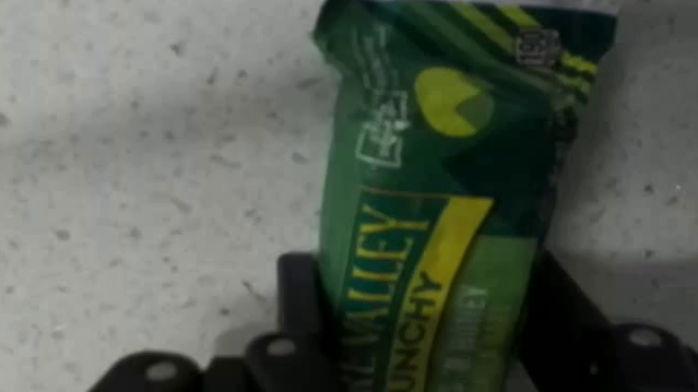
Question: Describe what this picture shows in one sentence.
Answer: A green and yellow Nature Valley Crunchy snack bar wrapper is between the black fingers of a gripper, above a pale speckled surface.

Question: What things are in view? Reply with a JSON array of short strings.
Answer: ["green snack bar packet", "black gripper fingers", "pale speckled surface"]

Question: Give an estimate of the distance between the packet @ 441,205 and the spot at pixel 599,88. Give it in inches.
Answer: 1.9 inches

